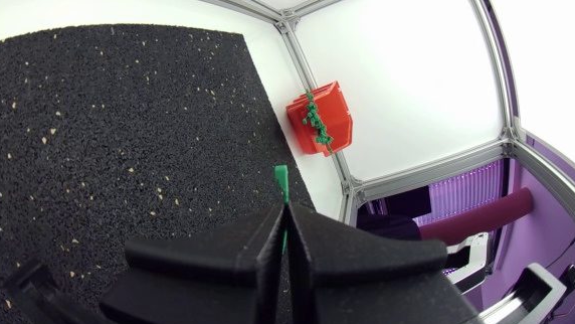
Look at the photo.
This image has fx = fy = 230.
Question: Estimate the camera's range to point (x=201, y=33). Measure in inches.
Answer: About 11.7 in

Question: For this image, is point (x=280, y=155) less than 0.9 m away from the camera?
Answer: Yes

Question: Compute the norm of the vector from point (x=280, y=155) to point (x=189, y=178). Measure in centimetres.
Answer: About 23.3 cm

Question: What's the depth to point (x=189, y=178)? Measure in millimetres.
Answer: About 231 mm

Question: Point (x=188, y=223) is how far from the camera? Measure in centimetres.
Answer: About 21.4 cm

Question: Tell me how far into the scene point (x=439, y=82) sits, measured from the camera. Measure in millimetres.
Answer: About 644 mm

